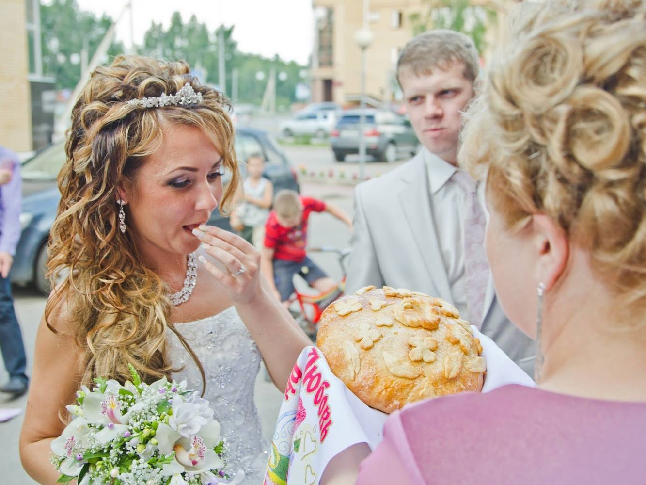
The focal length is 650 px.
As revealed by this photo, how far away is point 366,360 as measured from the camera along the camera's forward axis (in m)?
1.48

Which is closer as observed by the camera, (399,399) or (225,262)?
(399,399)

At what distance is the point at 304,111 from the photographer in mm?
39814

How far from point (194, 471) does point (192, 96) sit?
3.86 feet

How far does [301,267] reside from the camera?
20.6 feet

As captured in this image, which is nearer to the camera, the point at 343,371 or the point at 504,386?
the point at 504,386

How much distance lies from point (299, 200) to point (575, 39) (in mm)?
5431

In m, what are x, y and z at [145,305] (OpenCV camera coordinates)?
(-0.57, 0.20, 2.09)

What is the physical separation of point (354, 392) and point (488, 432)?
0.56m

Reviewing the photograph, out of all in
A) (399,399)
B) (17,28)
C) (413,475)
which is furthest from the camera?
(17,28)

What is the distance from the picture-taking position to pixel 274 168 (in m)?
10.6

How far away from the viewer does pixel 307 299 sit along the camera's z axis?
18.2 ft

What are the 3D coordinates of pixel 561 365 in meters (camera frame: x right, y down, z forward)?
(0.37, 0.19, 1.02)

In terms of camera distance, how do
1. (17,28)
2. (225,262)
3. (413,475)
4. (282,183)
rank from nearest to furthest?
(413,475), (225,262), (282,183), (17,28)

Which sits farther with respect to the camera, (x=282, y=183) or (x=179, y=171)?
(x=282, y=183)

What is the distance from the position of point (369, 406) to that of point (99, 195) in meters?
1.12

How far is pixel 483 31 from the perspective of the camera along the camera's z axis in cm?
2691

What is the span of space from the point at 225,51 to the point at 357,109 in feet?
144

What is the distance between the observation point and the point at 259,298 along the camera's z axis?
2077 millimetres

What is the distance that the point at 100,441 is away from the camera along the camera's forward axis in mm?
1583

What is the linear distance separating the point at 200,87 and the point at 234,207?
63cm

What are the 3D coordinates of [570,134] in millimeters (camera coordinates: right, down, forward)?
(335, -146, 881)

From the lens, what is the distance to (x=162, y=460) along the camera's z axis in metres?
1.59
